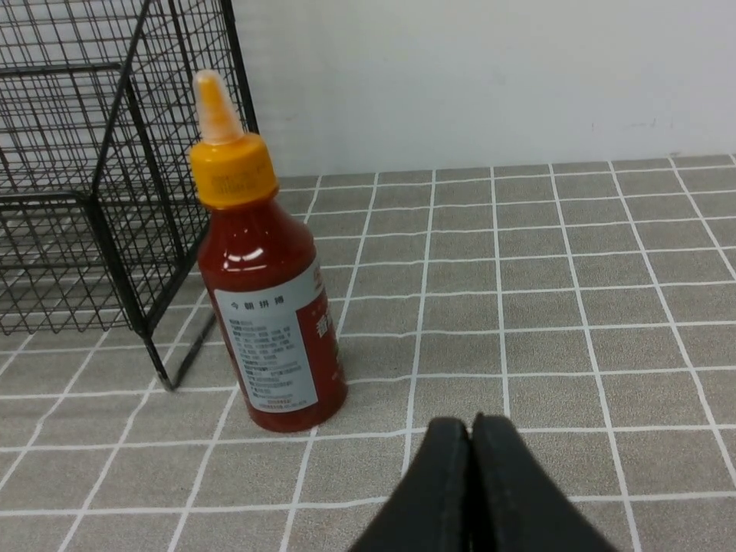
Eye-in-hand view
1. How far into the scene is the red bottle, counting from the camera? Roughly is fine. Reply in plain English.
The depth is 12 in.
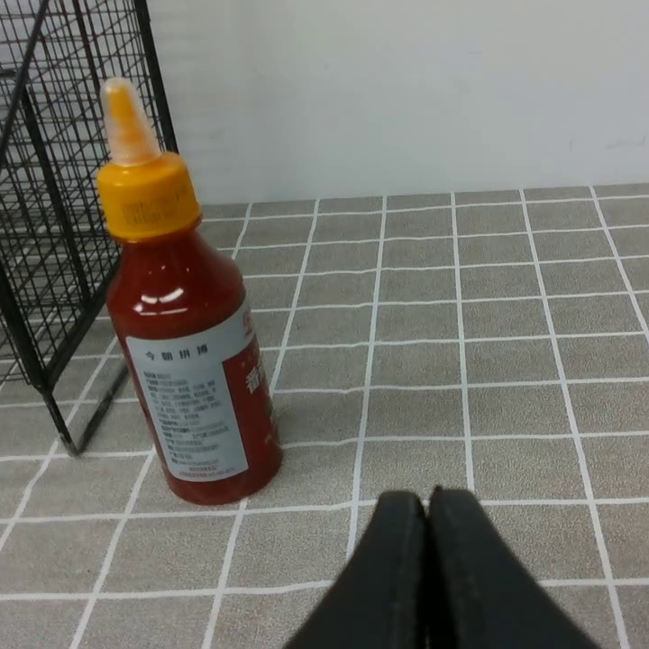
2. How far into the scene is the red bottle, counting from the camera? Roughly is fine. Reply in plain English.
The depth is 12 in.
